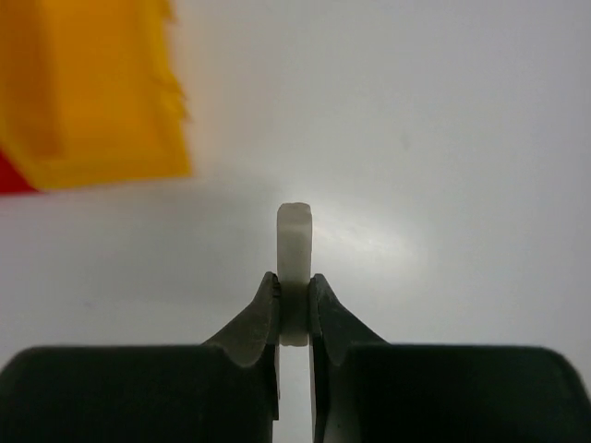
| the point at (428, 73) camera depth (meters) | 0.348 |
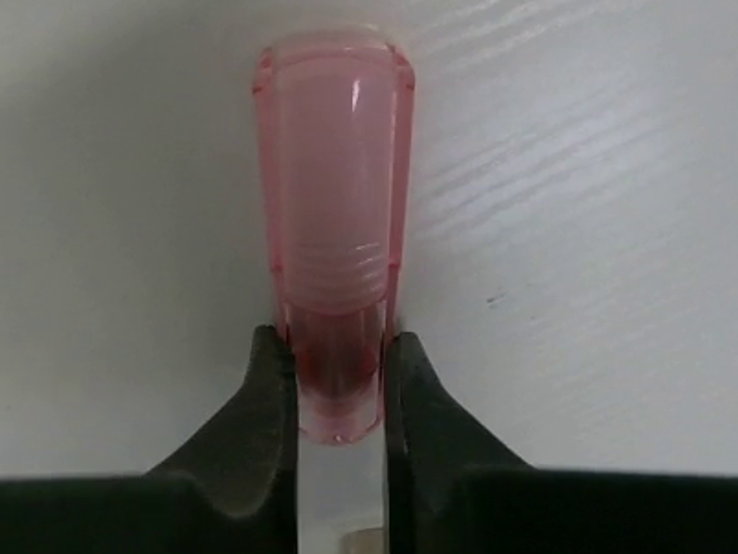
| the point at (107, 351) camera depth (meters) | 0.146 |
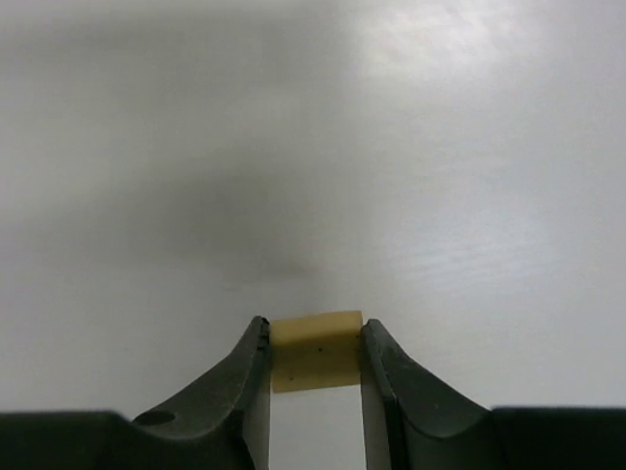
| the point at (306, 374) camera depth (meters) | 0.139 |
